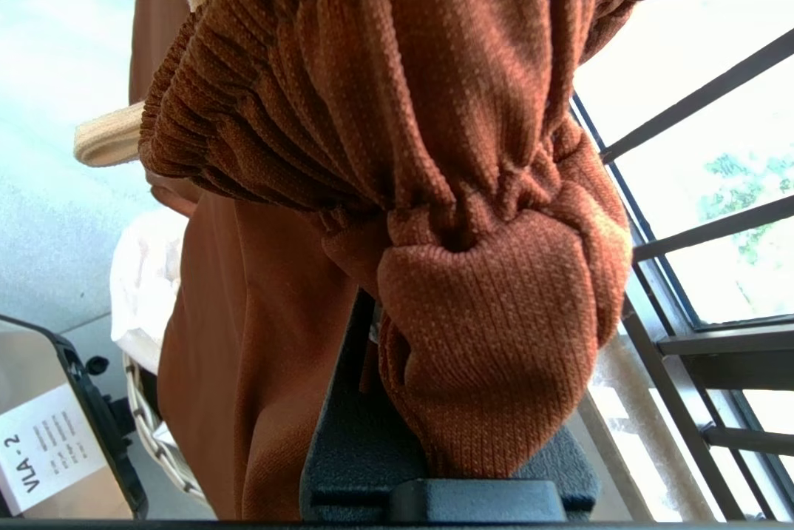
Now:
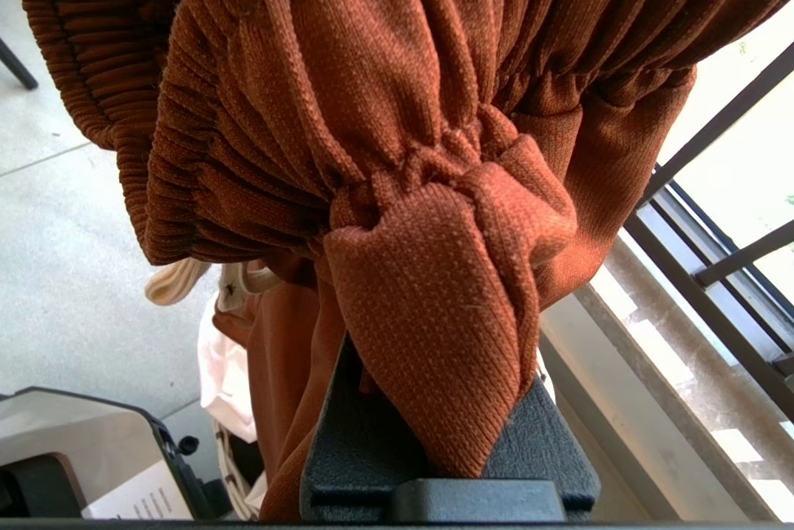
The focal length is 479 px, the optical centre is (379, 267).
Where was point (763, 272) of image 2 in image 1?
[669, 261]
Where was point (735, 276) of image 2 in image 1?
[645, 262]
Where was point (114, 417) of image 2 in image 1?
[14, 335]
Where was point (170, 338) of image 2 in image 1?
[82, 246]
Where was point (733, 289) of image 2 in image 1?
[640, 272]
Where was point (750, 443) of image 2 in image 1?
[623, 406]
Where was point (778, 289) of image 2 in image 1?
[677, 277]
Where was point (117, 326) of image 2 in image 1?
[20, 226]
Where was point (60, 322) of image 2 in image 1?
out of view
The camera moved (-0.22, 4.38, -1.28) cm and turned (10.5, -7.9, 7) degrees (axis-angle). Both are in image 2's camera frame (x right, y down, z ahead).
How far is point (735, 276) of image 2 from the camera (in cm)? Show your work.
Same point in image 1: (645, 262)
Lens distortion: small
With the camera's turn undone = (645, 262) rotated by (-10.5, 7.9, -7) degrees = (745, 314)
Parallax in y = 314 - 276 = 38 px
Pixels from centre = 314 - 267 = 47 px
Depth = (focal length · move down - pixels from centre · move ahead) / parallax = (479 · 4.38 - 47 · (-1.28)) / 38 = (2098.02 - (-60.16)) / 38 = 2158.18 / 38 = 56.8 cm
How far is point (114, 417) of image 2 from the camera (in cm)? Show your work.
Same point in image 1: (14, 335)
Lens distortion: small
With the camera's turn undone = (14, 335) rotated by (-10.5, 7.9, -7) degrees = (110, 457)
Parallax in y = 457 - 417 = 40 px
Pixels from centre = 457 - 267 = 190 px
Depth = (focal length · move down - pixels from centre · move ahead) / parallax = (479 · 4.38 - 190 · (-1.28)) / 40 = (2098.02 - (-243.2)) / 40 = 2341.22 / 40 = 58.5 cm
